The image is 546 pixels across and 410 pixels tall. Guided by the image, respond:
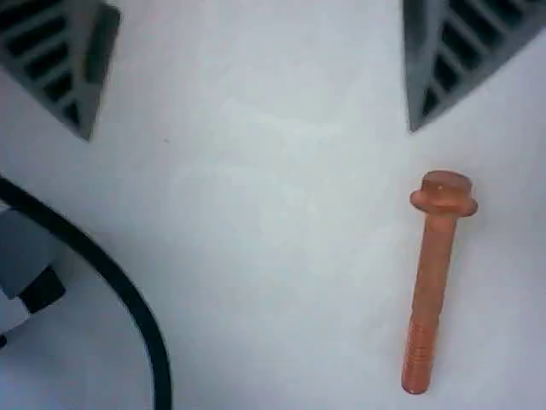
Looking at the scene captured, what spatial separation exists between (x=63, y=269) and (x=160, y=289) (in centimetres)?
6.2

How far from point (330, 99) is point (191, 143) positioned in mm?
86

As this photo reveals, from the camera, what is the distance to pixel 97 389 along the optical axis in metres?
0.221

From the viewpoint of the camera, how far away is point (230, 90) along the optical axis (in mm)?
225

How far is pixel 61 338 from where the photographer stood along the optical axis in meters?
0.228

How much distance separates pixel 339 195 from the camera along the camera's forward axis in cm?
22.7

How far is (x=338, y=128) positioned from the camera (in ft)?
0.721

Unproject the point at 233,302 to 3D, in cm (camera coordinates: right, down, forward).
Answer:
(-2.4, 5.9, 23.1)

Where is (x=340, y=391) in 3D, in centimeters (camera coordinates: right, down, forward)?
(3.9, 10.8, 22.3)

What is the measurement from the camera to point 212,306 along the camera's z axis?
0.231 meters

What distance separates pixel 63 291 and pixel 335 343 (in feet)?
0.545

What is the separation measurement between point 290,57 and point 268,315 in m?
0.150

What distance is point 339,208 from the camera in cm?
22.8

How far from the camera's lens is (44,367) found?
223mm

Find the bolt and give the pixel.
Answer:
(435,283)
